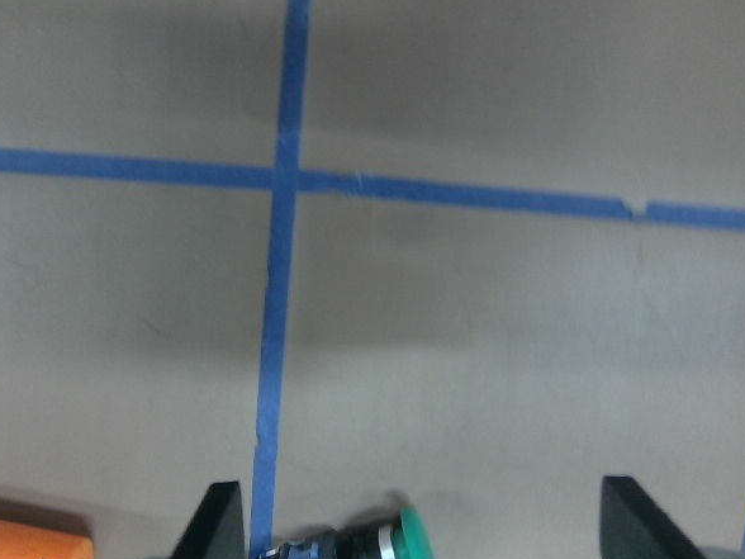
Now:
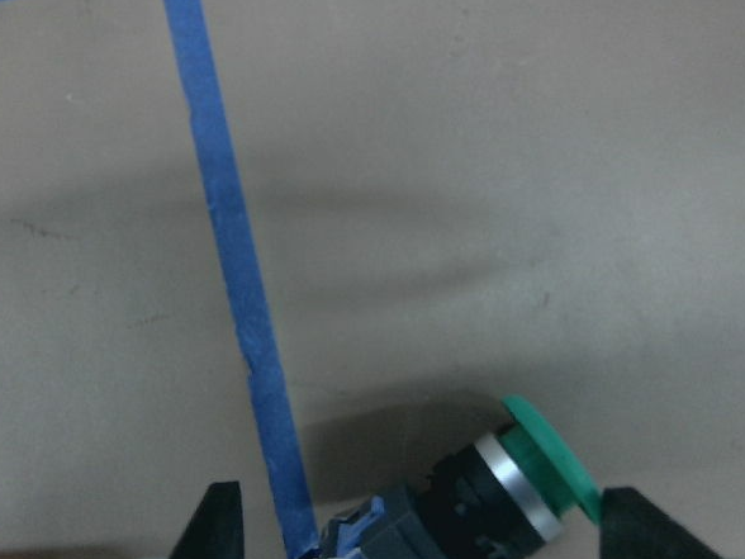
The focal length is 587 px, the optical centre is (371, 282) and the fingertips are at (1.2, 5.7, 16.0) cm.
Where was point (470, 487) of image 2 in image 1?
out of view
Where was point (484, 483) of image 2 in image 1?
out of view
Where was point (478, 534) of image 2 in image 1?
out of view
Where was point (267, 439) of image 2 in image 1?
[257, 484]
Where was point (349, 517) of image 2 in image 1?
[296, 544]
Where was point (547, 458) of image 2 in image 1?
[409, 553]
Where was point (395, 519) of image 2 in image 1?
out of view
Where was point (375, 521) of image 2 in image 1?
out of view
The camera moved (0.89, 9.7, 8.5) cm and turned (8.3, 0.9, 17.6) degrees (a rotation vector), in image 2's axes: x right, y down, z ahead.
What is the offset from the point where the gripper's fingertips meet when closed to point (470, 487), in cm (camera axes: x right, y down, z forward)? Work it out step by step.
Match in image 1: out of view, so can't triangulate
Depth: about 15.0 cm
Right of the camera = (x - centre x) * depth / focal length = (470 - 371) * 15.0 / 587 = 2.5 cm
Down from the camera = (y - centre y) * depth / focal length = (487 - 282) * 15.0 / 587 = 5.2 cm
From the fingertips = (right, down, depth) - fingertips = (2.5, 5.2, 15.0) - (1.2, 5.7, 16.0) = (1.3, -0.5, -1.0) cm
If I closed now, would that point be between the fingertips? yes
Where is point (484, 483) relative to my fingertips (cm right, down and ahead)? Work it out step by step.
Match in image 1: out of view, so can't triangulate
Depth: about 14.9 cm
Right of the camera = (x - centre x) * depth / focal length = (484 - 371) * 14.9 / 587 = 2.9 cm
Down from the camera = (y - centre y) * depth / focal length = (483 - 282) * 14.9 / 587 = 5.1 cm
From the fingertips = (right, down, depth) - fingertips = (2.9, 5.1, 14.9) - (1.2, 5.7, 16.0) = (1.7, -0.6, -1.1) cm
If I closed now, would that point be between the fingertips? yes
